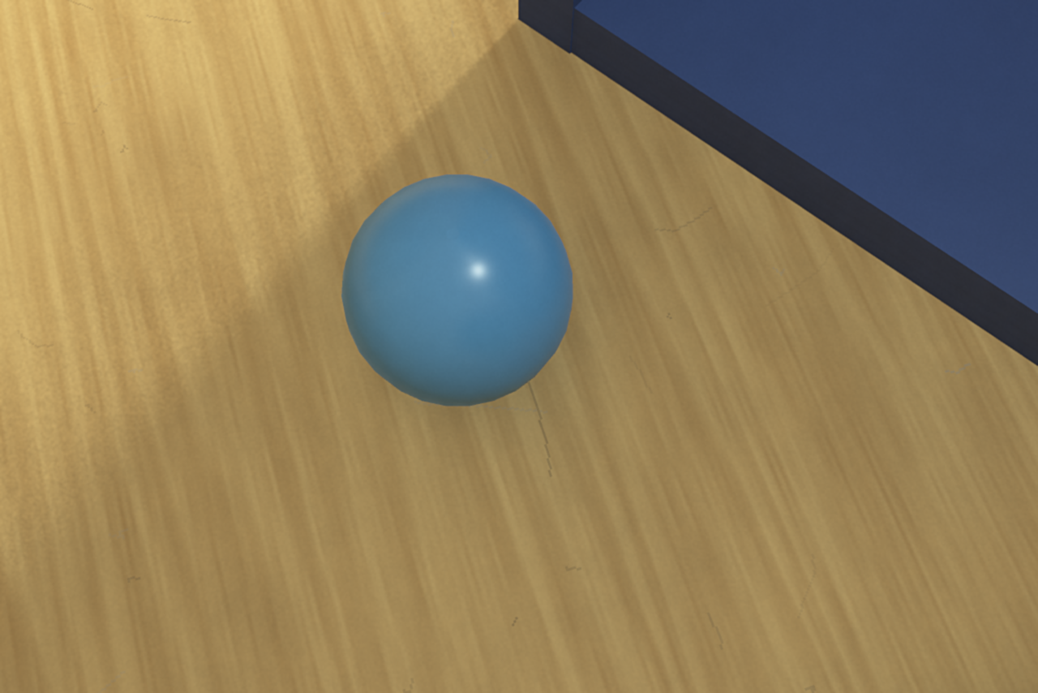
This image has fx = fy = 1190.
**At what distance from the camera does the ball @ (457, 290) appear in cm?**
20.1cm.

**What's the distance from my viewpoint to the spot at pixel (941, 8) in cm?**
25.7cm.

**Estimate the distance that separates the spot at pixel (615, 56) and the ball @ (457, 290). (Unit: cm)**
8.6cm.

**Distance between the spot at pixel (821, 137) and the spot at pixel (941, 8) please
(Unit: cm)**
4.4cm.

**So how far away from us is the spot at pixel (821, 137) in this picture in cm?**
24.4cm.

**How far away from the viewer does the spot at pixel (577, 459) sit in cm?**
23.2cm.

